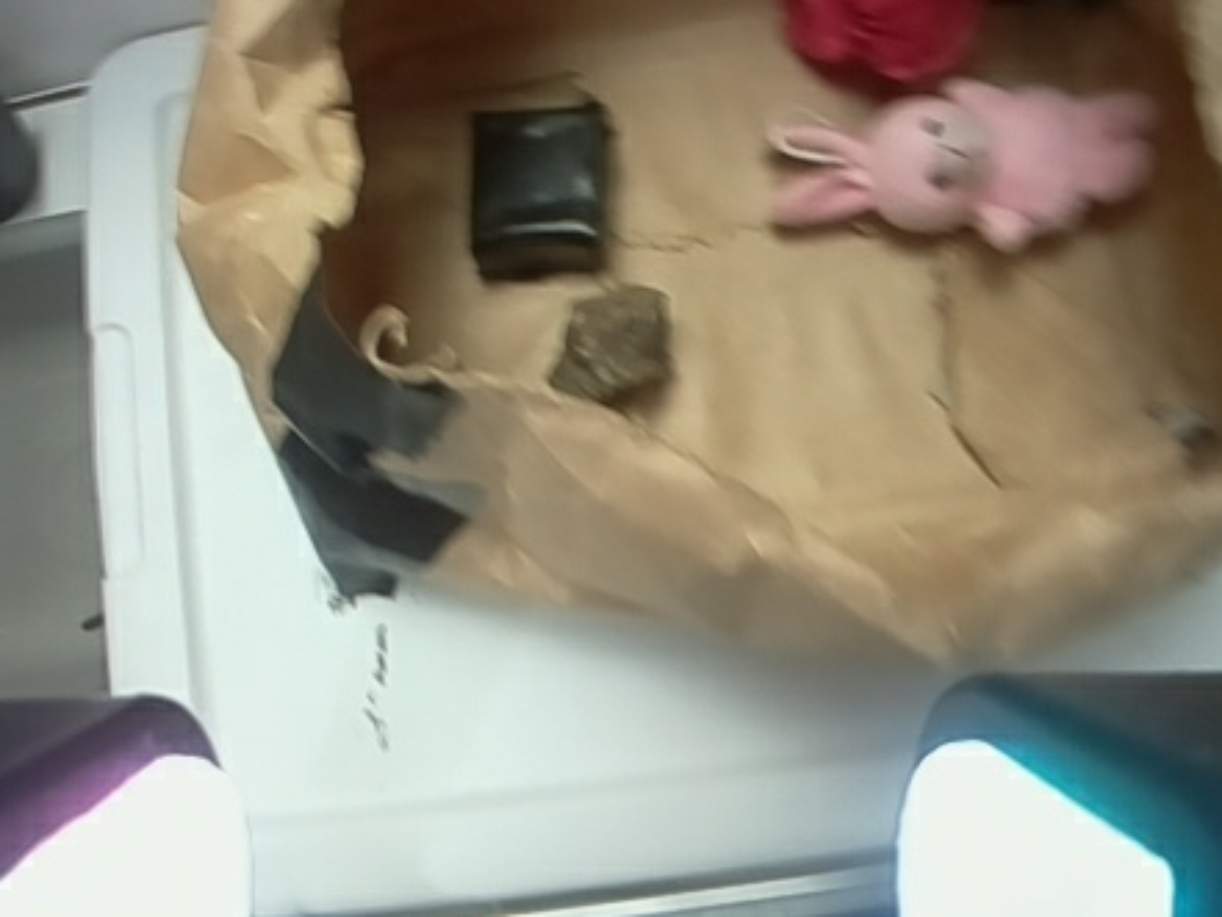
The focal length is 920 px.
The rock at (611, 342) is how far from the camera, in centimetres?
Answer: About 25.6 centimetres.
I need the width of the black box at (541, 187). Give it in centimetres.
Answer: About 4.2 centimetres.
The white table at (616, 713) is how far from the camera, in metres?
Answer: About 0.268 metres.
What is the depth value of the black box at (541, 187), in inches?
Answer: About 10.7 inches.
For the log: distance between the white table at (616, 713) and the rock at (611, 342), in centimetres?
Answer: About 10.9 centimetres.
